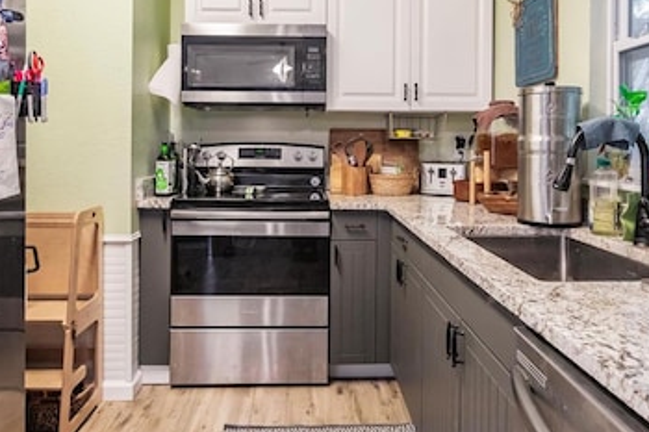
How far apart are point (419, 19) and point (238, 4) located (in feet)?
3.31

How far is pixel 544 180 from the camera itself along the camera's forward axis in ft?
6.63

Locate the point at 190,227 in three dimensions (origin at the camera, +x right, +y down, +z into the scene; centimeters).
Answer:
(-65, 5, 275)

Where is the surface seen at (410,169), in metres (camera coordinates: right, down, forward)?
(0.52, -0.29, 3.42)

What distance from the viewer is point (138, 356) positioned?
2851mm

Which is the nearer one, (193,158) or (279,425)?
(279,425)

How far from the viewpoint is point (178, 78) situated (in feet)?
9.42

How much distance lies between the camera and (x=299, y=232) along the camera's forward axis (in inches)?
110

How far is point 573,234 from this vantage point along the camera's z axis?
1.93 metres

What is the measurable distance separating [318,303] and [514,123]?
1.34 meters

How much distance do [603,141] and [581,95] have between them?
20.0 inches

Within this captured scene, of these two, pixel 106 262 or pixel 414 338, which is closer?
pixel 414 338

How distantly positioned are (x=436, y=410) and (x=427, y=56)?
1926mm

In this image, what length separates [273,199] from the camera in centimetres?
285

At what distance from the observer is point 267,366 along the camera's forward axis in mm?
2857

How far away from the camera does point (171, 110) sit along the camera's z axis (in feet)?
10.9

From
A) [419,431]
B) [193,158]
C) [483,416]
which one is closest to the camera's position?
[483,416]

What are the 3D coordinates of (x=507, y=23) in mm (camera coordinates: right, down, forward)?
(979, -1039, 2948)

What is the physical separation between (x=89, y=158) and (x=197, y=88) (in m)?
0.64

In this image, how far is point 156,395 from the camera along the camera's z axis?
2776 millimetres

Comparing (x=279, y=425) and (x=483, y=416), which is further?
(x=279, y=425)

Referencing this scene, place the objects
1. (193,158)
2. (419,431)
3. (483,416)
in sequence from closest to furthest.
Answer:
(483,416) < (419,431) < (193,158)

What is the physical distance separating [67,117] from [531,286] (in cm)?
222
